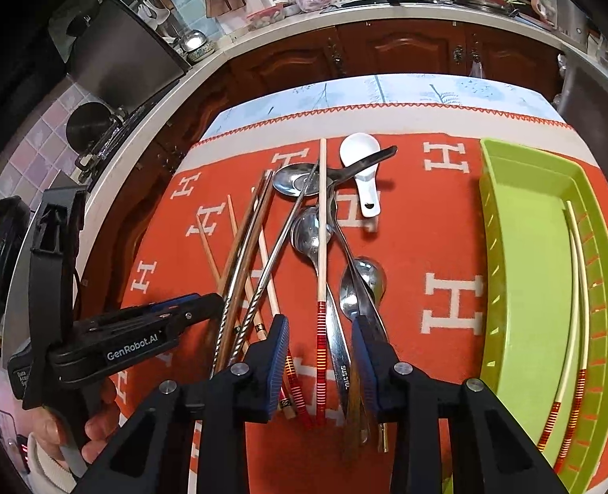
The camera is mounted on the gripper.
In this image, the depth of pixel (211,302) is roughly 182 mm.
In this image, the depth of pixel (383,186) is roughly 211 mm.
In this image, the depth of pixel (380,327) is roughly 143 mm.
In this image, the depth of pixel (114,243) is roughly 342 mm.
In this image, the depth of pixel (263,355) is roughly 86 mm.
